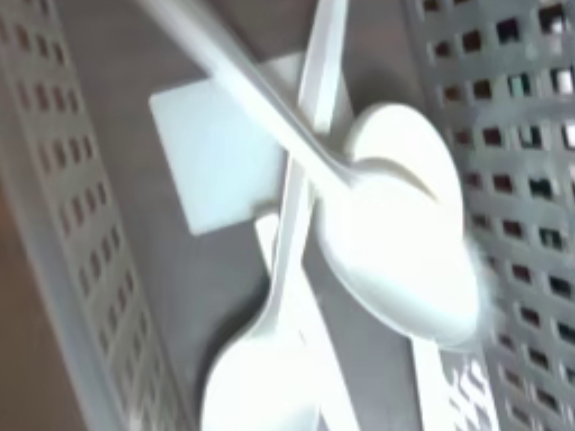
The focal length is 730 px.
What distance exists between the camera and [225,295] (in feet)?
0.765

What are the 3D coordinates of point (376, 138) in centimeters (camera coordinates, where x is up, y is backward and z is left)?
(2.3, -22.0, -2.6)

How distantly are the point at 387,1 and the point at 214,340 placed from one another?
0.120 metres

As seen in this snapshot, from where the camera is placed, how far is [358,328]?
23.8cm

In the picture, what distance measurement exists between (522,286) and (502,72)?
2.50 inches

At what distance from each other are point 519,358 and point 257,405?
8.4cm

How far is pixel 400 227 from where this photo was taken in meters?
0.221

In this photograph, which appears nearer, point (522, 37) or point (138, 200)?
point (522, 37)

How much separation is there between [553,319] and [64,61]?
0.506 feet

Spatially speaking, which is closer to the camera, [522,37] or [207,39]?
[522,37]

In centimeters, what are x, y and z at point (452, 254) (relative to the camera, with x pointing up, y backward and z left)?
(-1.2, -22.3, -5.0)

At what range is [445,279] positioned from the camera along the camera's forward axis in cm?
22.2

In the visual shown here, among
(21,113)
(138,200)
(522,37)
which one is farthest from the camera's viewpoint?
(138,200)

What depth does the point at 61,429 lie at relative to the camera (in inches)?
9.13

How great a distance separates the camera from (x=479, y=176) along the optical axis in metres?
0.219

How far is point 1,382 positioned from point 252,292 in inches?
3.32

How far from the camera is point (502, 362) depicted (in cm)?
24.1

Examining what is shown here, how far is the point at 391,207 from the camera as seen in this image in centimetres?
22.0

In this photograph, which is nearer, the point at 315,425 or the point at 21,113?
the point at 21,113

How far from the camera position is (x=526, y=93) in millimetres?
181

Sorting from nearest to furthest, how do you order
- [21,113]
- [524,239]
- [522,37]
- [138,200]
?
[21,113]
[522,37]
[524,239]
[138,200]

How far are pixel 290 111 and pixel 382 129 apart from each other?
28 millimetres

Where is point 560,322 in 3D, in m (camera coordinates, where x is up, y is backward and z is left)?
(-0.029, -0.198, -0.074)
